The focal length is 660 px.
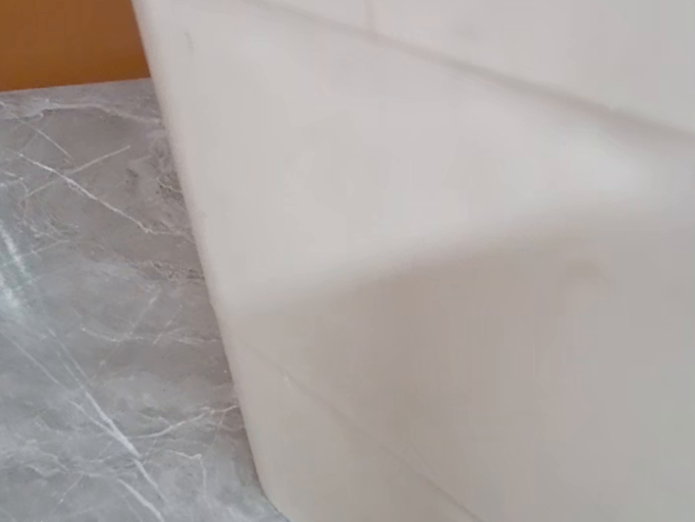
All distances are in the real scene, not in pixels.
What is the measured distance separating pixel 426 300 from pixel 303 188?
0.028 meters

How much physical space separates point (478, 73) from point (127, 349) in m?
0.221

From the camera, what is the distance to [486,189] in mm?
86

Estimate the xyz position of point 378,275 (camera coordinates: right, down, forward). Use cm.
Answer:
(0.5, 0.3, 11.0)

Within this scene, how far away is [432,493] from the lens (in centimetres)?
13.0

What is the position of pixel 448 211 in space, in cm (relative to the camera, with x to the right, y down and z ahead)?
(1.3, -0.6, 9.3)

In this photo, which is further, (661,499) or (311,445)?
(311,445)

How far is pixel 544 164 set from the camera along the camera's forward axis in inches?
3.12

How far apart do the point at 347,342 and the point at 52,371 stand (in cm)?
18.2

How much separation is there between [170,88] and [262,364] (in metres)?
0.063

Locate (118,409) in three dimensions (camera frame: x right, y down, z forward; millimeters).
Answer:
(-88, 53, 242)

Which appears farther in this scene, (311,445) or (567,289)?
(311,445)

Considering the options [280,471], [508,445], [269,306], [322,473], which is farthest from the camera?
[280,471]

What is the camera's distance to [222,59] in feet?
0.367

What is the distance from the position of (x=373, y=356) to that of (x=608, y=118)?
0.206 ft

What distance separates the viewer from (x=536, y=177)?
0.263 ft

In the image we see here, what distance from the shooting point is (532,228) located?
0.084m

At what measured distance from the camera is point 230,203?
0.133 metres

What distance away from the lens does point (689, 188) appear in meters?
0.069

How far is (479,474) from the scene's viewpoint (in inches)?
4.55

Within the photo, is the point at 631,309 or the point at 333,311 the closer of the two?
the point at 631,309

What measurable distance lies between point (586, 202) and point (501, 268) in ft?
0.052

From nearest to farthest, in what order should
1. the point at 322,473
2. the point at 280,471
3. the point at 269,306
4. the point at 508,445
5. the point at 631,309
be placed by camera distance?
the point at 631,309 → the point at 508,445 → the point at 269,306 → the point at 322,473 → the point at 280,471
